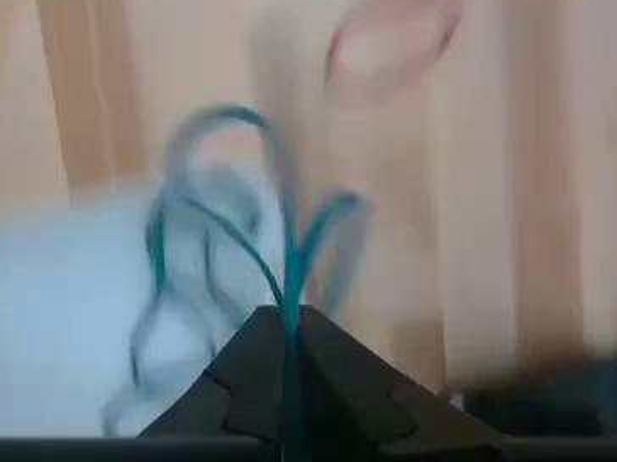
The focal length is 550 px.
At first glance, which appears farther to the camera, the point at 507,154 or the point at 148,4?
the point at 507,154

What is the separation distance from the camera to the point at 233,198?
0.26 m

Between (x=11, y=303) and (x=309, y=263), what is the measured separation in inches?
5.57

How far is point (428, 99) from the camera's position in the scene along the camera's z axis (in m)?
0.29

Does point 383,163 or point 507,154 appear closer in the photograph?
point 383,163

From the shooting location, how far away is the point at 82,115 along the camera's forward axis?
0.767 feet

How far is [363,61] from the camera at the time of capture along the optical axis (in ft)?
0.90

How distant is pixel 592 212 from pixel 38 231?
0.961 ft

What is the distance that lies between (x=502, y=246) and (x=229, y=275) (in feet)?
0.49

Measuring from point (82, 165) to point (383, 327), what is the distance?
0.563 feet

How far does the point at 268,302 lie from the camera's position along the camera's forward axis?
27.1 cm

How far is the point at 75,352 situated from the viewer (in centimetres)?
24.3

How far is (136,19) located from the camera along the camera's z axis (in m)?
0.24

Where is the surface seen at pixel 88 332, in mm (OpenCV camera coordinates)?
(-102, 47, 244)

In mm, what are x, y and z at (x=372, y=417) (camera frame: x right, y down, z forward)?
(7, 22, 65)

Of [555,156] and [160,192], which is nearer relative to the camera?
[160,192]

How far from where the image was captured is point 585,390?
310 millimetres

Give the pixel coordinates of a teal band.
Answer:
[231, 214]
